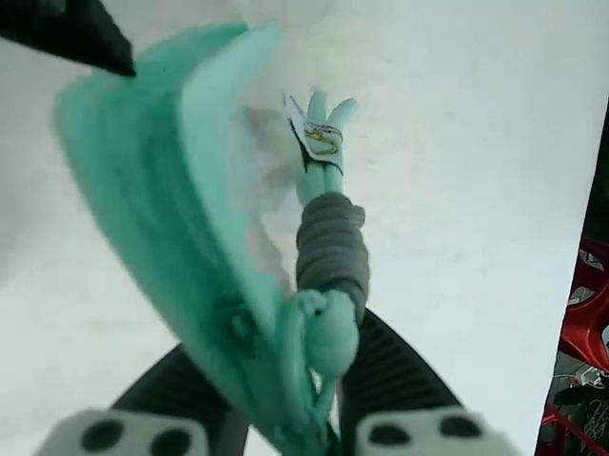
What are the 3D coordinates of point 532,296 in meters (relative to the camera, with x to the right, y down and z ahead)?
(0.218, 0.068, 0.429)

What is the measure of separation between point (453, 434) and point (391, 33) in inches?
10.56

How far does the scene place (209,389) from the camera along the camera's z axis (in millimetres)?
87

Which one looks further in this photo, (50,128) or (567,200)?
(567,200)

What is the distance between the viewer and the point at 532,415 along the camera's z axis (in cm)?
49.5

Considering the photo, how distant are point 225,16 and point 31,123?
116 mm

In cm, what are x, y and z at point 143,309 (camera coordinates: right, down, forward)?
(-10.7, 5.1, 27.0)

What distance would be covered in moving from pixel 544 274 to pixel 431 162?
19.4 cm

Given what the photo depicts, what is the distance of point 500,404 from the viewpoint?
46.3 centimetres

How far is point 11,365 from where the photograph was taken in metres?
0.246

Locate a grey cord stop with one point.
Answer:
(332, 243)

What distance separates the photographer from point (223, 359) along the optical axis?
0.082 m

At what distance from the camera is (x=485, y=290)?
399mm

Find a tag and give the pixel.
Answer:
(319, 133)

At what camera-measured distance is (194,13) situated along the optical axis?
0.233m

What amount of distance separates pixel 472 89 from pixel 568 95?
4.04 inches

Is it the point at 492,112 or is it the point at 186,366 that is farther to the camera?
the point at 492,112

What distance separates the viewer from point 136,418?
0.073 metres

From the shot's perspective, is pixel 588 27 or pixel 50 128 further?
pixel 588 27

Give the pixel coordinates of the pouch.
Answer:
(163, 189)
